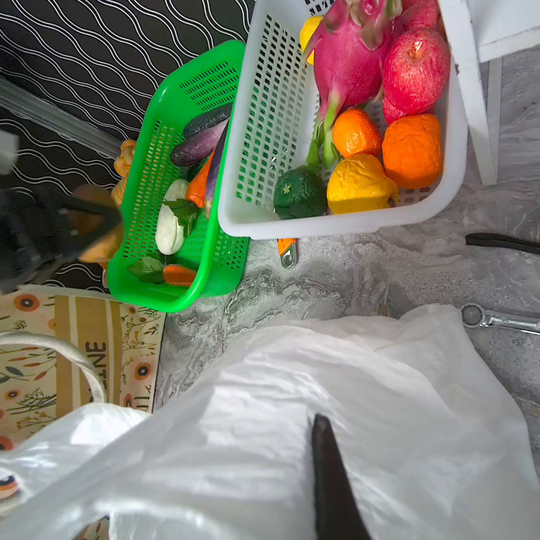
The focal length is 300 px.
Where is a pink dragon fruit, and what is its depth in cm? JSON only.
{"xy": [353, 36], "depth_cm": 27.2}
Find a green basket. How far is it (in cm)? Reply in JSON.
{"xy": [200, 87], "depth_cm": 52.4}
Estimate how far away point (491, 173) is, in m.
0.273
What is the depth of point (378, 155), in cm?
33.1
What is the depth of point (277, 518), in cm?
10.9
